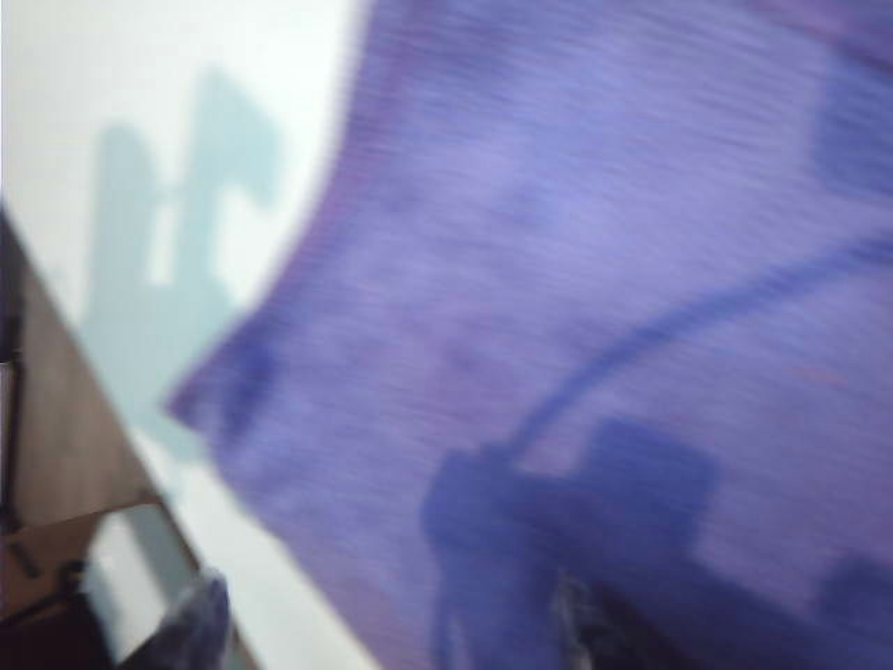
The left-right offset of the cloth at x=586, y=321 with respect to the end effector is 1.3 in to the right.
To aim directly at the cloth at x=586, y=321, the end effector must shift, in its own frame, up.
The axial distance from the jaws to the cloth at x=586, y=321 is 1.5 in.
